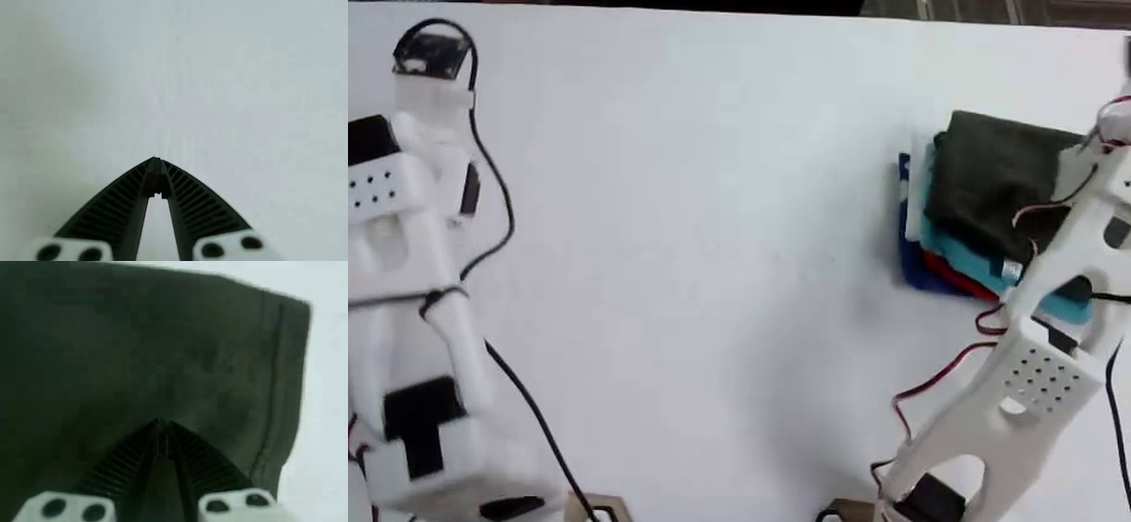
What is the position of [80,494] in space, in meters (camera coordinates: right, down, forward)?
(-0.033, 0.034, 0.080)

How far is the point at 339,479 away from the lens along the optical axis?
0.766 feet

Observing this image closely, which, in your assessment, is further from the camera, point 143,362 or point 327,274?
point 327,274

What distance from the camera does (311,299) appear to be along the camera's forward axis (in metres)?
0.21

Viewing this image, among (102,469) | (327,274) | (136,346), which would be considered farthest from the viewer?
(327,274)

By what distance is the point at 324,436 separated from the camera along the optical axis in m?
0.23

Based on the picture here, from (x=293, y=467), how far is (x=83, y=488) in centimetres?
20.1

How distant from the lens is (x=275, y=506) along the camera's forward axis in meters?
0.07

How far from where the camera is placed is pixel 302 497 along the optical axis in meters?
0.23

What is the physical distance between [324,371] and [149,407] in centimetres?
16.3

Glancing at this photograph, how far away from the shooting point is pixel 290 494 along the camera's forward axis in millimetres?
228

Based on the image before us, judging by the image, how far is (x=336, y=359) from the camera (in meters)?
0.22

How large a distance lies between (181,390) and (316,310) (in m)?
0.14

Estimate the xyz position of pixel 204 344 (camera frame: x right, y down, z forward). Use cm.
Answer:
(1.7, -3.3, 17.1)

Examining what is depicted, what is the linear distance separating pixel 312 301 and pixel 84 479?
0.732 ft

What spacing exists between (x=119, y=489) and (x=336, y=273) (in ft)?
0.81

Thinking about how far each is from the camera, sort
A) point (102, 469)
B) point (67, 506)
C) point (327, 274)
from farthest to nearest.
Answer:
point (327, 274) → point (102, 469) → point (67, 506)

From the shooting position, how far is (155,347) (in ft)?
0.53

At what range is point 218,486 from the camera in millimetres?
85

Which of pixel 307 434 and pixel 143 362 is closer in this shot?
pixel 143 362

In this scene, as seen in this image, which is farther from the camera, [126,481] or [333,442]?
[333,442]

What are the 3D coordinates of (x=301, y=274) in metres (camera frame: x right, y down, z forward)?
(0.104, -0.100, 0.210)

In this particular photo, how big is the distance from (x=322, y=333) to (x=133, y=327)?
165 mm
